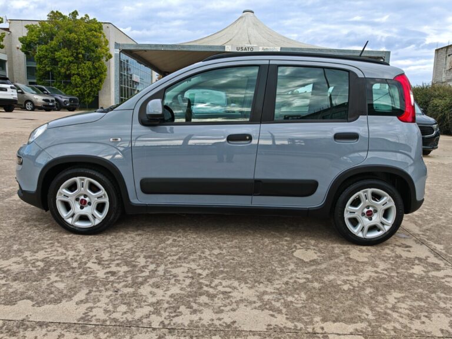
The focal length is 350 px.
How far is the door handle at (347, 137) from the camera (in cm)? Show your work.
Edges: (333, 136), (359, 136)
Actual size ≈ 19.9 cm
Size in pixels = 359 - 333 = 26 px
Depth = focal length * actual size / size in pixels = 350 * 19.9 / 26 = 267.9 cm
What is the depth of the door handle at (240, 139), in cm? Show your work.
Edges: (226, 139), (252, 137)
Actual size ≈ 20.0 cm
Size in pixels = sqrt((252 - 226)^2 + (139 - 137)^2) = 26 px
Depth = focal length * actual size / size in pixels = 350 * 20.0 / 26 = 269.2 cm
